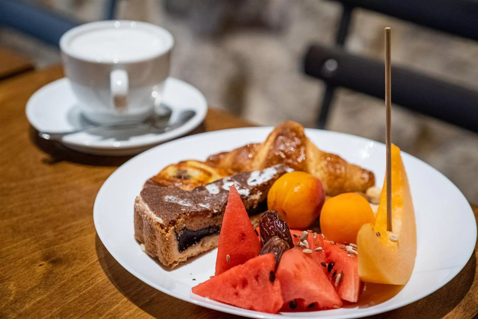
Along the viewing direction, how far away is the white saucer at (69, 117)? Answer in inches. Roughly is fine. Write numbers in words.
Twenty-seven inches
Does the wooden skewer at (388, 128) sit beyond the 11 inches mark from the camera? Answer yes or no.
Yes
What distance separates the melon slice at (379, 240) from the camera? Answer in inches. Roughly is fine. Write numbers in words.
Eighteen inches
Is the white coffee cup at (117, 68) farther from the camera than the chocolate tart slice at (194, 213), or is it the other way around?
The white coffee cup
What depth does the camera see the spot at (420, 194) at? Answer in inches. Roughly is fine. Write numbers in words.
Twenty-two inches
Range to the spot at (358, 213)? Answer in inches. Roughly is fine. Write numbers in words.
Twenty inches
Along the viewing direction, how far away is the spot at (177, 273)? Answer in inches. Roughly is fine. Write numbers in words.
Nineteen inches
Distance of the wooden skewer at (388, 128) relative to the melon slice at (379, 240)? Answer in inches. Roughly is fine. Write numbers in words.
Three inches
